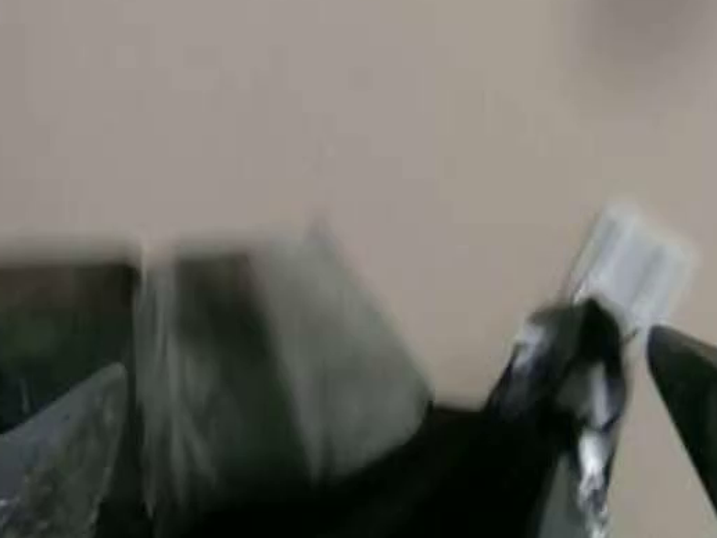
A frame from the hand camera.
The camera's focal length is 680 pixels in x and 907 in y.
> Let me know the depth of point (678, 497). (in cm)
28.0 cm.
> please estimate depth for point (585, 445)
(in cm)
27.0 cm.
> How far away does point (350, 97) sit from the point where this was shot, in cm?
38.1 cm.
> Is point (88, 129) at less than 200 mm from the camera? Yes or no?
No.
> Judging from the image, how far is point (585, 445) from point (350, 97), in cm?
19.3 cm.
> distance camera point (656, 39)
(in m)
0.323 m.
